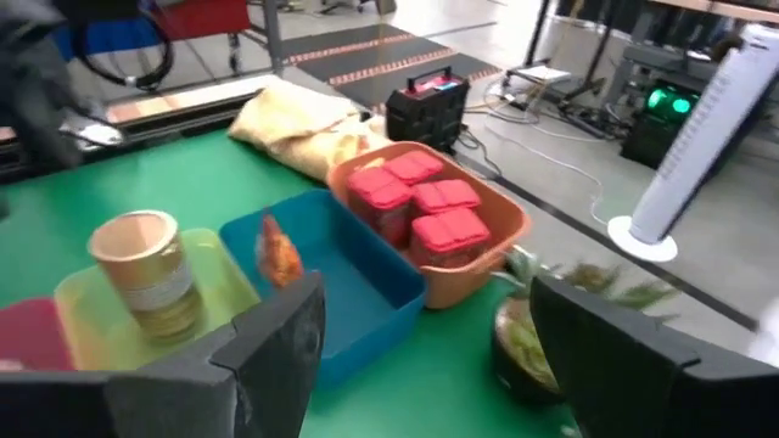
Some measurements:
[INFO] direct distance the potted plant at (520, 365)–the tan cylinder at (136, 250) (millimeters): 307
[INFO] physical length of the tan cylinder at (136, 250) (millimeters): 113
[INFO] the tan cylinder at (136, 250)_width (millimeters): 56
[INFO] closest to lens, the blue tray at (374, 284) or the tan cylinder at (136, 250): tan cylinder
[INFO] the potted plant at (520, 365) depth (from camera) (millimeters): 305
